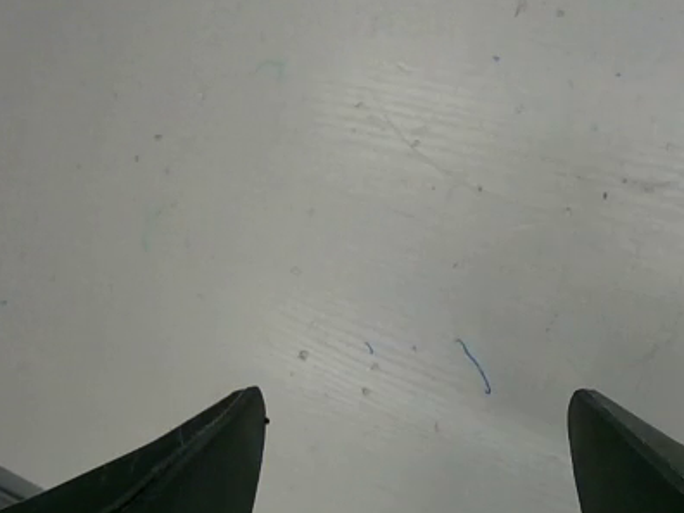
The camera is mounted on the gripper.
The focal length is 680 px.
Roughly how far is pixel 354,382 from pixel 667,275 in the actual scene? [cm] Just the number. -> 12.7
Roughly how far is pixel 633,259 from pixel 107,403 in the actual scene? [cm] Just the number. -> 25.0
Roughly how far is pixel 657,441 from pixel 330,475 in the actual scene? [cm] Just the number. -> 19.4
Let me know the depth of pixel 633,259. [cm] Just the number. -> 22.8
Taking 13 centimetres as the threshold, is pixel 354,382 beyond it from the camera? Return a boolean. -> true
distance camera pixel 657,441
[cm] Just the number. -> 10.5
Is pixel 667,275 farther from the camera than pixel 270,275, or is it the other way around? -> pixel 270,275
Ranking pixel 330,475 and pixel 107,403 by distance from the camera, which comes out farther? -> pixel 107,403
